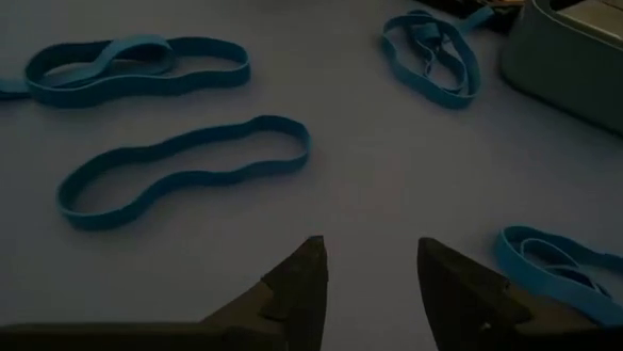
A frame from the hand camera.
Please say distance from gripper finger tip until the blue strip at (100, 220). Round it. 0.16 metres
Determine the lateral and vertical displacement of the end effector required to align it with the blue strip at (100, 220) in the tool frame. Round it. left: 0.14 metres / down: 0.02 metres
